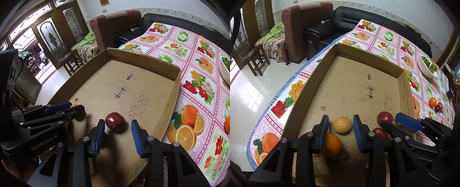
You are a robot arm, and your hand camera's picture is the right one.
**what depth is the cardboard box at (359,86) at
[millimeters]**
Around 182 mm.

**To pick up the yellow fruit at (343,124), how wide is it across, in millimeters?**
Around 28 mm.

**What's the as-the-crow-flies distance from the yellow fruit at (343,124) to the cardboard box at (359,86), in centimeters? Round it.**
Around 9 cm.

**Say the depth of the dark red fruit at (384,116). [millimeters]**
Around 130 mm.

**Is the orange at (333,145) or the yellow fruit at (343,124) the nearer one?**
The orange.

